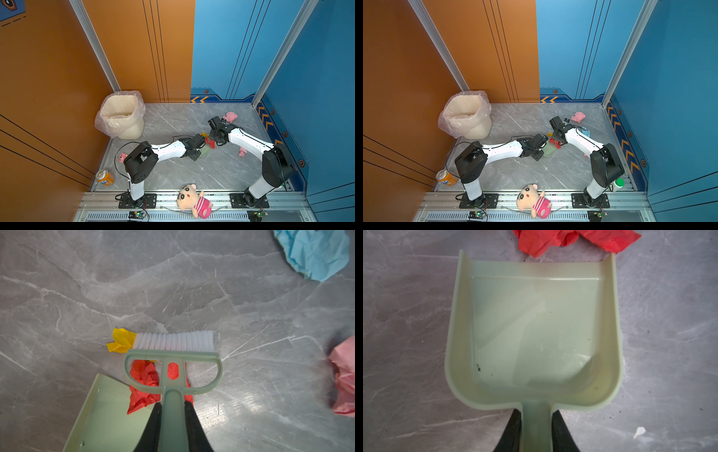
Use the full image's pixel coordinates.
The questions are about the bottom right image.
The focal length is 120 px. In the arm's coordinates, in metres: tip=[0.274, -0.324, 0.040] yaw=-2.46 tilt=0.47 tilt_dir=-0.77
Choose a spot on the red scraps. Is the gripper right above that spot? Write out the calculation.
Red scraps: pixel (541, 241)
Going straight down, the gripper lands at: (534, 410)
Gap right in the image ~ 0.005 m
Gap up in the image ~ 0.122 m
Image right, in the arm's axes = (cos(yaw), sin(yaw)) = (cos(-2.46), sin(-2.46)) = (-0.777, -0.630)
Image up, in the arm's axes = (-sin(yaw), cos(yaw)) = (0.630, -0.777)
Move = gap right * image right + gap up * image up = 0.005 * (-0.777, -0.630) + 0.122 * (0.630, -0.777) = (0.073, -0.098) m
Target = tip + move = (0.274, -0.324) + (0.073, -0.098) = (0.347, -0.422) m
Distance to move = sqrt(0.073**2 + (-0.098)**2) = 0.122 m
Lined up (within 0.02 m)? 0.122 >= 0.02, so no
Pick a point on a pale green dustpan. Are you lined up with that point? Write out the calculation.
Pale green dustpan: pixel (532, 326)
Going straight down, the gripper lands at: (534, 410)
Gap right in the image ~ -0.003 m
Gap up in the image ~ 0.061 m
Image right, in the arm's axes = (cos(yaw), sin(yaw)) = (cos(-2.46), sin(-2.46)) = (-0.777, -0.630)
Image up, in the arm's axes = (-sin(yaw), cos(yaw)) = (0.630, -0.777)
Move = gap right * image right + gap up * image up = -0.003 * (-0.777, -0.630) + 0.061 * (0.630, -0.777) = (0.041, -0.046) m
Target = tip + move = (0.274, -0.324) + (0.041, -0.046) = (0.315, -0.370) m
Distance to move = sqrt(0.041**2 + (-0.046)**2) = 0.062 m
Lined up (within 0.02 m)? 0.062 >= 0.02, so no
